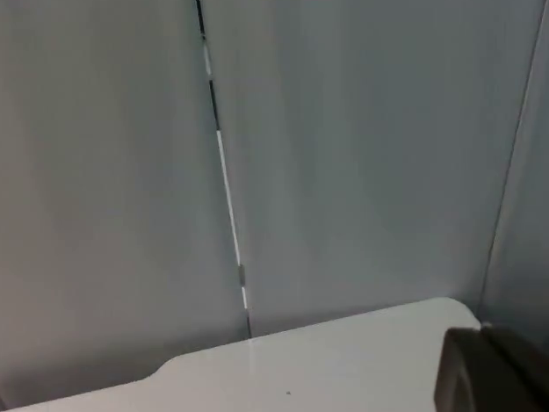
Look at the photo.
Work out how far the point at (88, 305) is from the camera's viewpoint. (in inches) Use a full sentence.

The distance from the camera to the point at (88, 305) comes out to 29.9 inches.

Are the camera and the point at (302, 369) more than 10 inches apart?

Yes

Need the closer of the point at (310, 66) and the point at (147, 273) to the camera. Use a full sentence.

Measured from the camera, the closer of the point at (310, 66) and the point at (147, 273) is the point at (310, 66).

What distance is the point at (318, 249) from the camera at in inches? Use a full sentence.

The camera depth at the point at (318, 249) is 30.7 inches.

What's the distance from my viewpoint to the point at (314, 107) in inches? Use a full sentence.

The estimated depth of the point at (314, 107) from the camera is 25.8 inches.

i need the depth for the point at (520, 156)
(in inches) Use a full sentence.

Looking through the camera, the point at (520, 156) is about 29.8 inches away.

